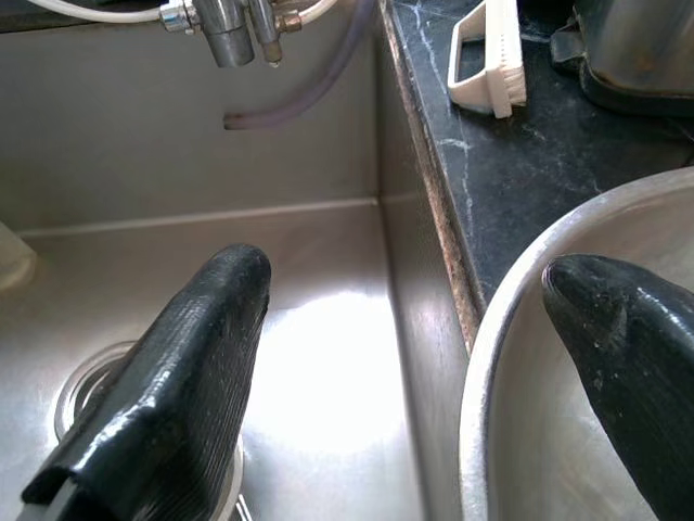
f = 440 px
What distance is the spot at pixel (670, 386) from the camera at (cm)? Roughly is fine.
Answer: 7
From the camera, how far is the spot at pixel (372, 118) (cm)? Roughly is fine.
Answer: 39
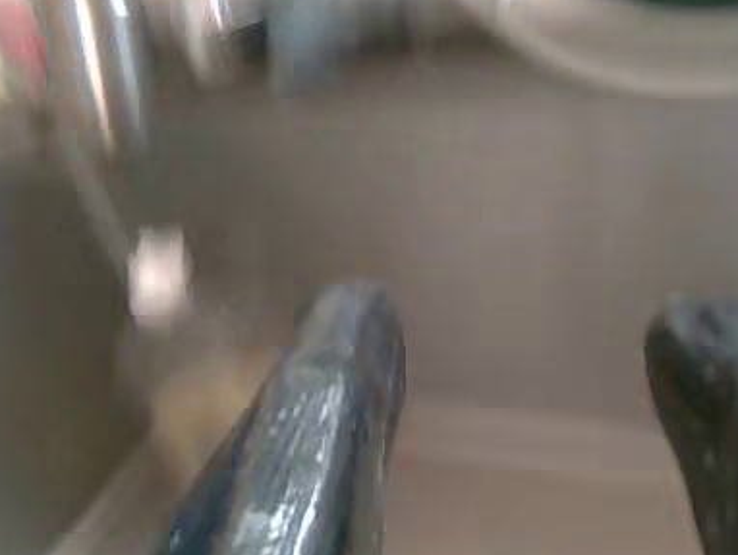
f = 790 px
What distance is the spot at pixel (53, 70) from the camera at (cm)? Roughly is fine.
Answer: 18
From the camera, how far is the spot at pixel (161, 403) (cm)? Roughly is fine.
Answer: 41
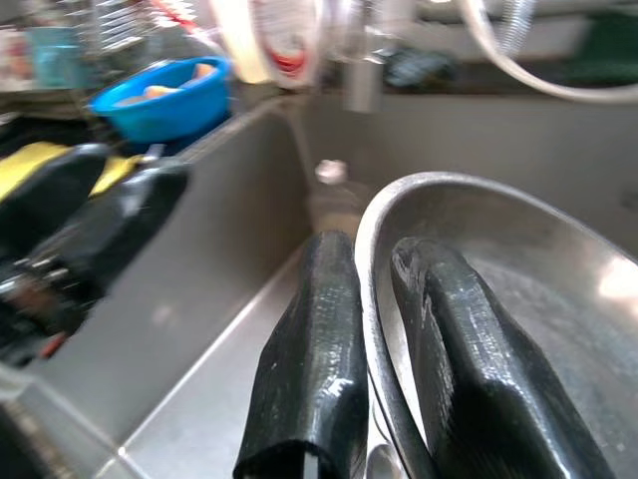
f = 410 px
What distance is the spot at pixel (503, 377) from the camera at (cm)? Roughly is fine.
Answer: 6
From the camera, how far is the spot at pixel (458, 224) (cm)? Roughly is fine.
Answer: 18
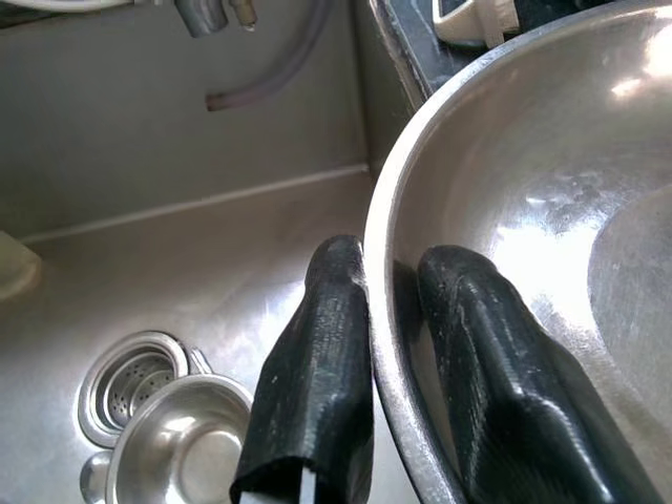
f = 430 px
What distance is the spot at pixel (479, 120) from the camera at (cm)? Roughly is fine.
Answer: 13
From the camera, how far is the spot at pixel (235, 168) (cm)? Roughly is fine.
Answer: 45
